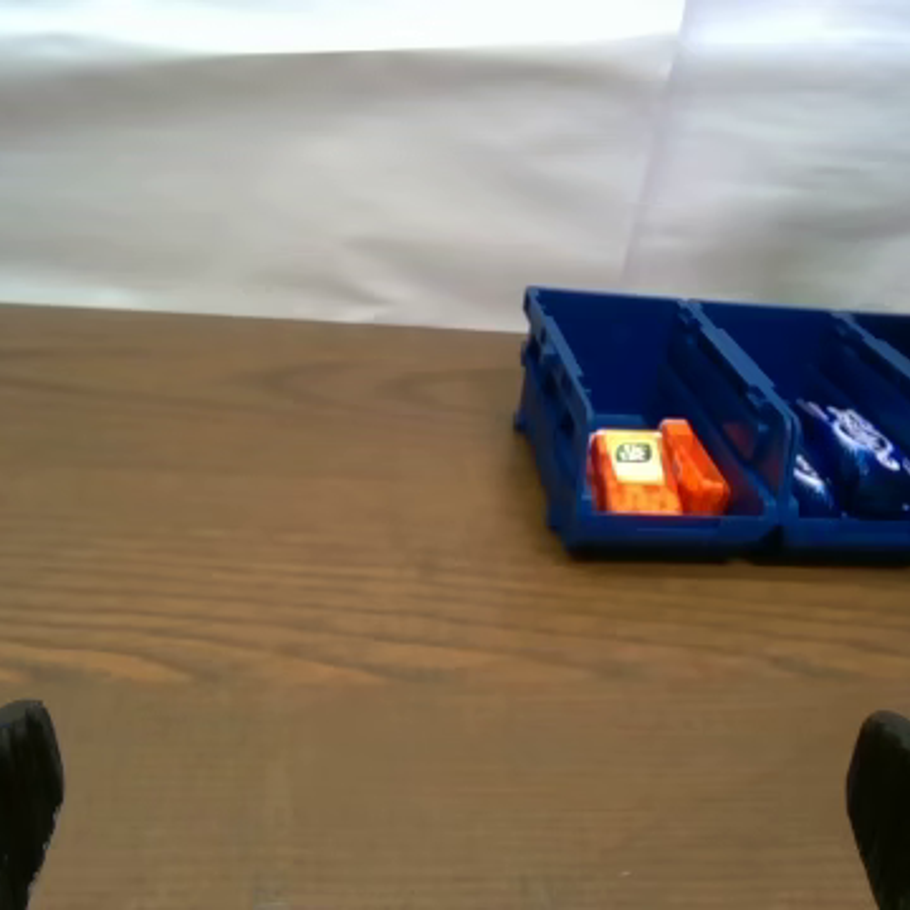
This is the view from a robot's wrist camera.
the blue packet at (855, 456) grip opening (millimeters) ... 36
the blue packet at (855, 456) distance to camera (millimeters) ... 409
